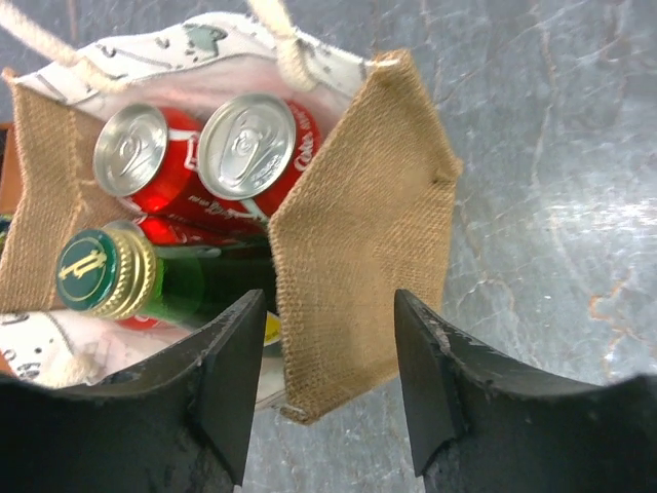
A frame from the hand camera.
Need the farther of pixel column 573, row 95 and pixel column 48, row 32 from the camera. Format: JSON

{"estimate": "pixel column 48, row 32"}

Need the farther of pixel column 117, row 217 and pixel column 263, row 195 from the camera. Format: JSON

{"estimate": "pixel column 117, row 217"}

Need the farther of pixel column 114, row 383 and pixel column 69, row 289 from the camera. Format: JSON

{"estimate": "pixel column 69, row 289"}

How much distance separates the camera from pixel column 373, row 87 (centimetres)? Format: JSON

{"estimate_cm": 12.8}

